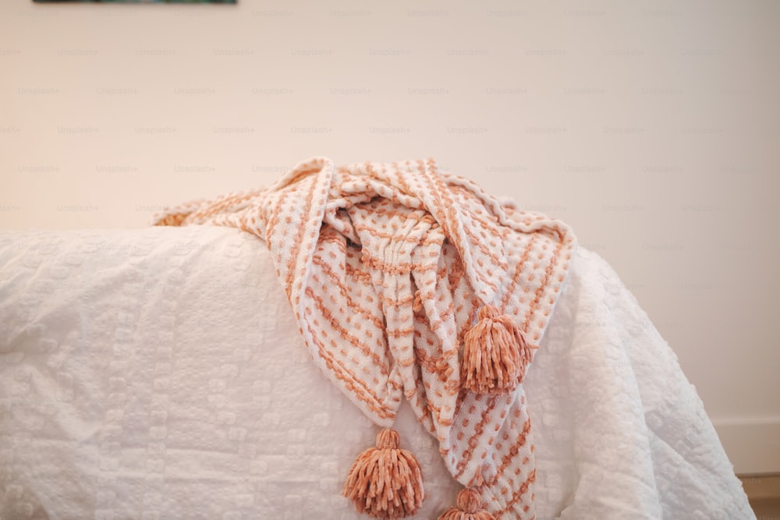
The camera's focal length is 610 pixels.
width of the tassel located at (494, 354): 8.9 cm
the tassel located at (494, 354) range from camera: 78.9 cm
